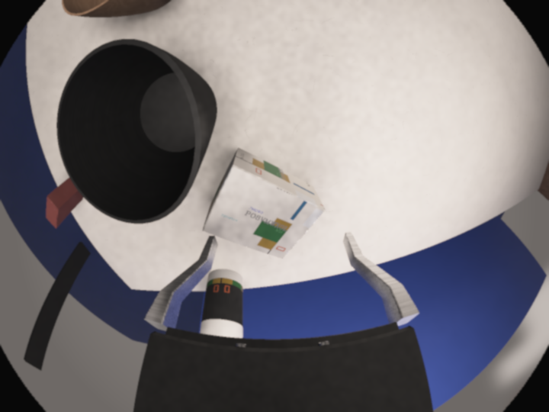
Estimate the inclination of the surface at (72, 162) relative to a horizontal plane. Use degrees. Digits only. 87
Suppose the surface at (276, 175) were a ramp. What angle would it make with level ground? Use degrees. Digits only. 90
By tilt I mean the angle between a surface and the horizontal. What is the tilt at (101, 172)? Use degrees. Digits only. 84
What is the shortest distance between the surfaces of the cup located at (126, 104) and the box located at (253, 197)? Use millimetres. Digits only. 20
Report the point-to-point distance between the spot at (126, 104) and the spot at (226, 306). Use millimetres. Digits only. 224
